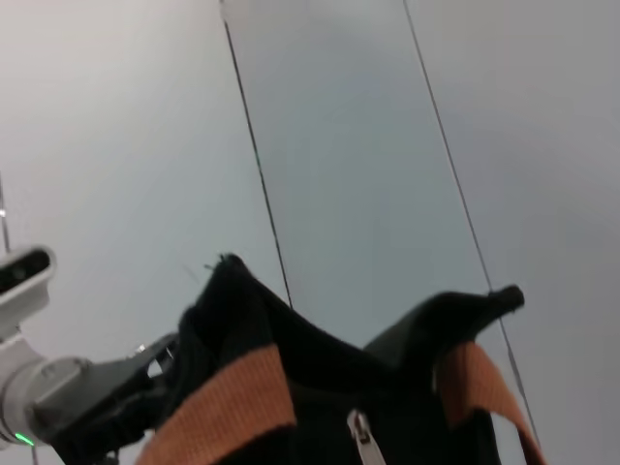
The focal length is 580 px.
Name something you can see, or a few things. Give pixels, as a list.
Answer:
- zipper (360,438)

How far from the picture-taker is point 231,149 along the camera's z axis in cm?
104.6

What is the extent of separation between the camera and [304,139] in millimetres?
940

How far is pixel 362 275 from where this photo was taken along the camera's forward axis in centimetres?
84.8

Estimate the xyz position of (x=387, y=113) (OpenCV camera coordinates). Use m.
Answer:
(0.095, -0.159, 0.776)

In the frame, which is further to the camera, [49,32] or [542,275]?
[49,32]

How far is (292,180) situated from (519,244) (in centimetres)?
45.4

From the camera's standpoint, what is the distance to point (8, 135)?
33.22 inches

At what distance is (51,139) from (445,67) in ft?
1.89

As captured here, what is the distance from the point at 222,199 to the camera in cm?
101.0

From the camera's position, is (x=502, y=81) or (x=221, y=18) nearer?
(x=502, y=81)

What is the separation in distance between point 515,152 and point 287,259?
493 millimetres

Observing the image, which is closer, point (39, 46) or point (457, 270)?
point (457, 270)

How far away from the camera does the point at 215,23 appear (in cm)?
110.3

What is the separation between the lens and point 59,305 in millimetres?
821

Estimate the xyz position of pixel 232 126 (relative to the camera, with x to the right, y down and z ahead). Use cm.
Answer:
(-15.0, -19.5, 106.2)

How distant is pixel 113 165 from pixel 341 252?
0.38 m

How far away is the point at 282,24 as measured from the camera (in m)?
0.96
